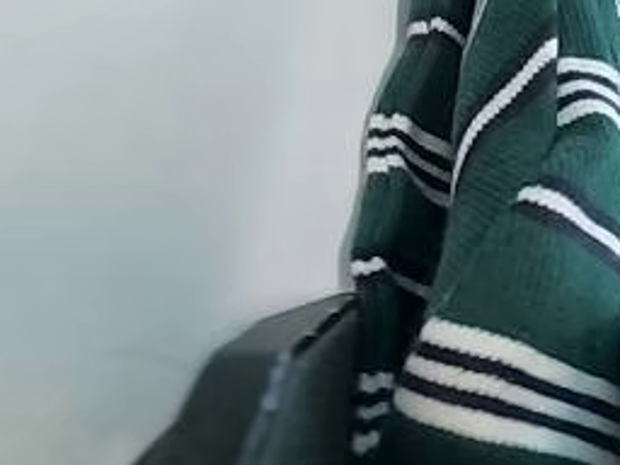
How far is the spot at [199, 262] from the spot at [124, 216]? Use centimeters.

1.1 cm

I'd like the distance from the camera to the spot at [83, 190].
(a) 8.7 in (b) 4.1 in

b

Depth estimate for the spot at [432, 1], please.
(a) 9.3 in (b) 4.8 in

b

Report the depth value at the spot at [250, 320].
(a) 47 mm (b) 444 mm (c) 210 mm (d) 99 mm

d

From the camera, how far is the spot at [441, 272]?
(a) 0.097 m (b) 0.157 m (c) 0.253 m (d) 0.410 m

a

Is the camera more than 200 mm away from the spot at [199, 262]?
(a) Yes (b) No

b

